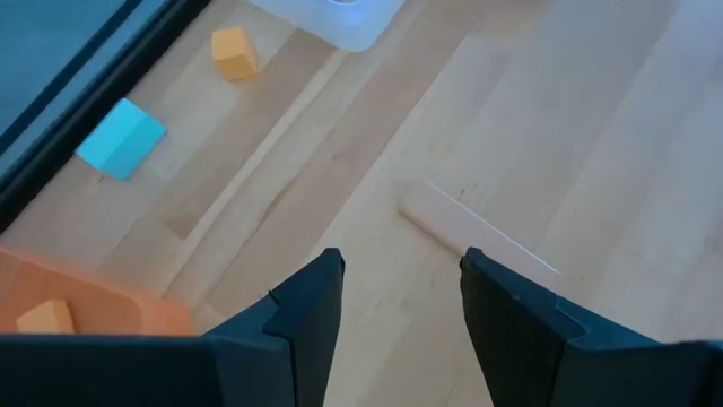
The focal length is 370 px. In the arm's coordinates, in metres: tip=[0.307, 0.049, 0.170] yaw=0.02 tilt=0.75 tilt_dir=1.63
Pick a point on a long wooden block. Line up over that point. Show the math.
Long wooden block: at (475, 227)
Going straight down, the gripper lands at: (387, 326)
Gap right in the picture ≈ 0.068 m
Gap up in the picture ≈ 0.070 m
Picture right, in the arm's axes = (cos(yaw), sin(yaw)) = (cos(0.02), sin(0.02)) = (1.000, 0.020)
Picture up, in the arm's axes = (-sin(yaw), cos(yaw)) = (-0.020, 1.000)
Move = gap right × picture right + gap up × picture up = 0.068 × (1.000, 0.020) + 0.070 × (-0.020, 1.000) = (0.067, 0.071) m
New position = tip + move = (0.307, 0.049) + (0.067, 0.071) = (0.374, 0.120) m
Distance to move = √(0.067² + 0.071²) = 0.098 m
Already lined up (within 0.02 m)? 0.098 ≥ 0.02, so no
